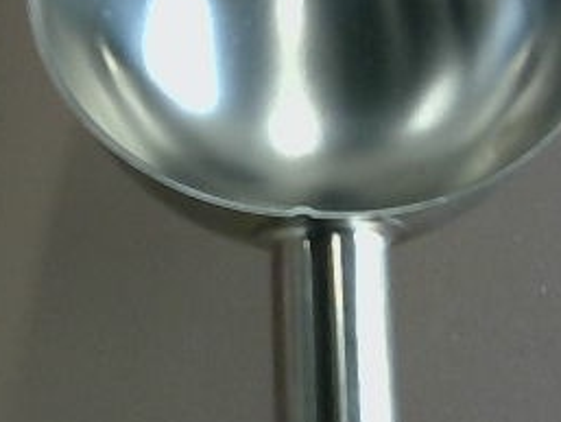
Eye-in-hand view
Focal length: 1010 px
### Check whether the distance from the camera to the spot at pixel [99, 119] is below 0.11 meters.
nope

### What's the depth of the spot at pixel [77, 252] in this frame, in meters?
0.281 meters

